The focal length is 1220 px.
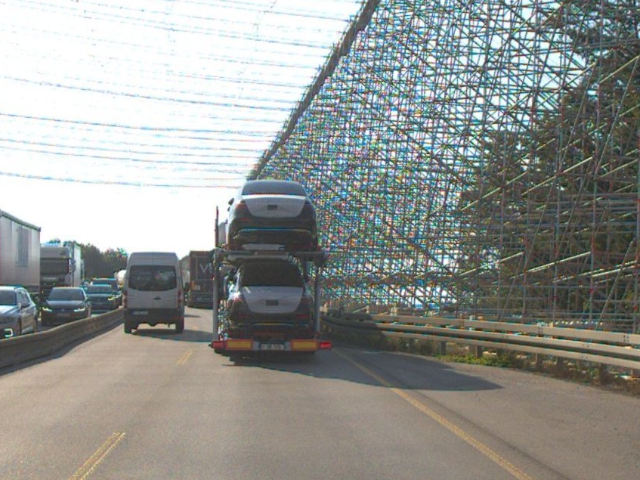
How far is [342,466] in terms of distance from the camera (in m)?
10.7

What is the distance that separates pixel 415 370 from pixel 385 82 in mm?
41147

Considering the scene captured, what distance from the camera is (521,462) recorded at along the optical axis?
11.0 metres

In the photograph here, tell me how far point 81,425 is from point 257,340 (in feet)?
40.1

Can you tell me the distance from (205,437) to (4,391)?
20.5 feet

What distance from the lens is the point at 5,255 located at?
43.6 m

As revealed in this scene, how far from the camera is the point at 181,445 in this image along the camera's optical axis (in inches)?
471

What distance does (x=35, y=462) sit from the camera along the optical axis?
1061cm

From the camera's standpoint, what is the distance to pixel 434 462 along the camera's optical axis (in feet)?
36.3

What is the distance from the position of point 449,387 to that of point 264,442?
25.1 ft

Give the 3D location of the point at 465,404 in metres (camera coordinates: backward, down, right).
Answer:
(-16.67, 2.13, 2.00)

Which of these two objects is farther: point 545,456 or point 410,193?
point 410,193

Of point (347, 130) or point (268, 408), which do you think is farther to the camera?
point (347, 130)

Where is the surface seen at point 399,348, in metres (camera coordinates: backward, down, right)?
(-31.48, 2.67, 2.05)

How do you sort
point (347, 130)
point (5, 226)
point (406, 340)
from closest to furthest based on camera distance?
1. point (406, 340)
2. point (5, 226)
3. point (347, 130)

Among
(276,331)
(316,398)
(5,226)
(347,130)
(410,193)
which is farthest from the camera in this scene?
(347,130)

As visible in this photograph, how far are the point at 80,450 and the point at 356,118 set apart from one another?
55072 mm

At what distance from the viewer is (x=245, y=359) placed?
88.3 feet

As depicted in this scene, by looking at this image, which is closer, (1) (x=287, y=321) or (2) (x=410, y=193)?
(1) (x=287, y=321)

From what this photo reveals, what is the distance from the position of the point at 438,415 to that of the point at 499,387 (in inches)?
181

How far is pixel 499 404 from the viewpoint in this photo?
16640 mm

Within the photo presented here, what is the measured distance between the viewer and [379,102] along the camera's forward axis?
190 feet

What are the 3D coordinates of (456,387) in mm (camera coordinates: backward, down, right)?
(-19565, 2259, 2192)
